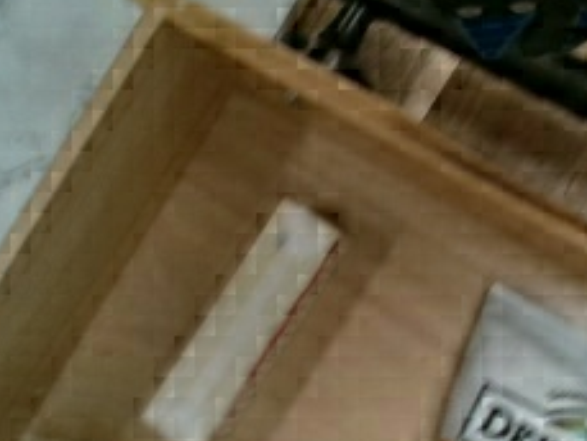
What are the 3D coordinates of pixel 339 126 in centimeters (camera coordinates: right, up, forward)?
(2.2, 4.4, 37.2)

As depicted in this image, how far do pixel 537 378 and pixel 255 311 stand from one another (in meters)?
0.122

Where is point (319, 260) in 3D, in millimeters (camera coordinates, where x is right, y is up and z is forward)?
(11, -17, 341)

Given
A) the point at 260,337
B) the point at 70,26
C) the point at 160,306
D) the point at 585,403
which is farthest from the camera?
the point at 70,26

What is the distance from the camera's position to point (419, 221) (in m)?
0.362

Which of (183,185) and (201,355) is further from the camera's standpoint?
(183,185)

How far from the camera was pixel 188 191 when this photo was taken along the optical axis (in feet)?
1.297

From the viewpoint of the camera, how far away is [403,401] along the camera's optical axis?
35.2cm

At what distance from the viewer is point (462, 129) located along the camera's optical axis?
37.8cm

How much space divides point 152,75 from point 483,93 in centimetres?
15.5

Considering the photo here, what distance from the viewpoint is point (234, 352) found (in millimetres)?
343

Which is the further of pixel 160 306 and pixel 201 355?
pixel 160 306

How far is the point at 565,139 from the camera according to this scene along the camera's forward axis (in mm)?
362

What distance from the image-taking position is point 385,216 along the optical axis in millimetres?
367

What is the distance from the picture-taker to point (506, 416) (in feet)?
1.012

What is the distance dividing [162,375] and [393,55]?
19.3cm

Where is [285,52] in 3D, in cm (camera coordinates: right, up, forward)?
(-0.3, 6.3, 29.9)

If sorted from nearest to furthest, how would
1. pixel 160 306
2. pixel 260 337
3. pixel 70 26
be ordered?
pixel 260 337
pixel 160 306
pixel 70 26

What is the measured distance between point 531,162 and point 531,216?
0.353ft

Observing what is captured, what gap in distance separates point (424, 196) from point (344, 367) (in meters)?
0.088

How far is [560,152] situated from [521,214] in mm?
109

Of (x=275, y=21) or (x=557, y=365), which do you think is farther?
(x=275, y=21)

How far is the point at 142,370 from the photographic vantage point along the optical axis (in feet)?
1.272
